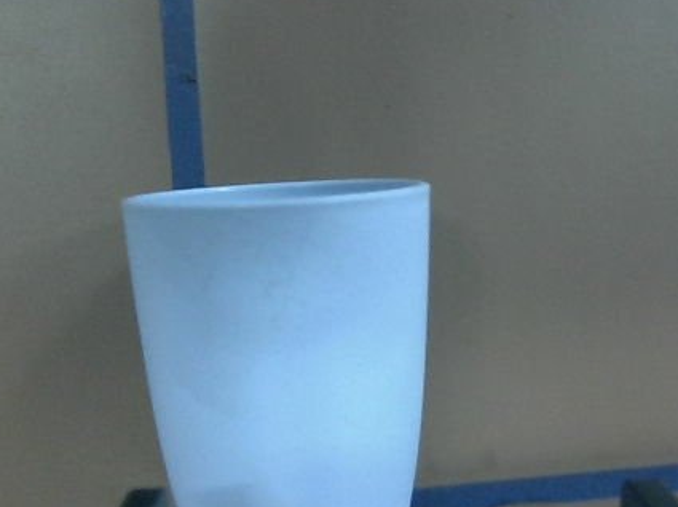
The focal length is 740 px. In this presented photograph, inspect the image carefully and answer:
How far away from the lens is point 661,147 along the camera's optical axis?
0.245 m

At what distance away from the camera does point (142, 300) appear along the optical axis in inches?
6.74

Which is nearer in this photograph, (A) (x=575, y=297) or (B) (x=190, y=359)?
(B) (x=190, y=359)

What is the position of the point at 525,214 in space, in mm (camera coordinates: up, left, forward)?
(13, -61, 241)

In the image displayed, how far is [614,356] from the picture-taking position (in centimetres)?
24.7

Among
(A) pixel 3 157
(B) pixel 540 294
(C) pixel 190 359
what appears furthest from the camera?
(B) pixel 540 294

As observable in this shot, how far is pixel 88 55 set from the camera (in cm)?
22.2

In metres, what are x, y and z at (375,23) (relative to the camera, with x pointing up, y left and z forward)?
(0.073, -0.012, 0.232)

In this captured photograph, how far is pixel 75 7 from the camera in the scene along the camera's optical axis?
221 mm

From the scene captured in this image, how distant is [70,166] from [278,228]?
0.100m

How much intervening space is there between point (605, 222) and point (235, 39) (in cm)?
13.3

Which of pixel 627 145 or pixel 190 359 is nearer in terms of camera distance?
pixel 190 359

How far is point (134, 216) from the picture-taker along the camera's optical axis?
16.6 cm

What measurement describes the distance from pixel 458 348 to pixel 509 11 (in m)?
0.109

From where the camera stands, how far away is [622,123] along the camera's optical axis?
24.3 centimetres

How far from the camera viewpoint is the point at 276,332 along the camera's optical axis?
0.518 feet

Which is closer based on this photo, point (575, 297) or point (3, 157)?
point (3, 157)

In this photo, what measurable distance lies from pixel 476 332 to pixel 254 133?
0.095 m

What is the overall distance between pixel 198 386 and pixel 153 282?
25mm

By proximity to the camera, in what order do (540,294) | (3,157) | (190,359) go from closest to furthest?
(190,359)
(3,157)
(540,294)

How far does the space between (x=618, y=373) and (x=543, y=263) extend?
45 mm

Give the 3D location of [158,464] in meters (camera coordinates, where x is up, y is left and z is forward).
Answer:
(-0.065, 0.056, 0.231)

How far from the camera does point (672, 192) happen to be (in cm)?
24.7
